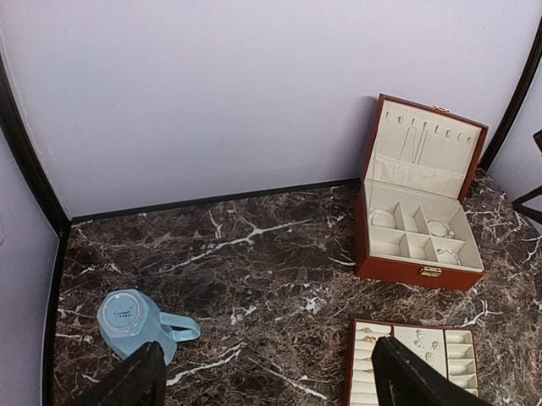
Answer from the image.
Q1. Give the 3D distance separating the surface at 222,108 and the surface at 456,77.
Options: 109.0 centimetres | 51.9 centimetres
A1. 51.9 centimetres

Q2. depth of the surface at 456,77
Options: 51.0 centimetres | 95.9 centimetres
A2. 51.0 centimetres

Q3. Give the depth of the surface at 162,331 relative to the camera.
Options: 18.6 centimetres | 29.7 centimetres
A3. 29.7 centimetres

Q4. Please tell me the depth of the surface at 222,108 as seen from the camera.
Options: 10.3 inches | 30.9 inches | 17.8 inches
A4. 17.8 inches

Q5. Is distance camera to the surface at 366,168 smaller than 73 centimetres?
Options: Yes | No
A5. Yes

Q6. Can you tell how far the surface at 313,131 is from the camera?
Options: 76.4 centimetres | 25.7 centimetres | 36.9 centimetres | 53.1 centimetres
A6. 53.1 centimetres

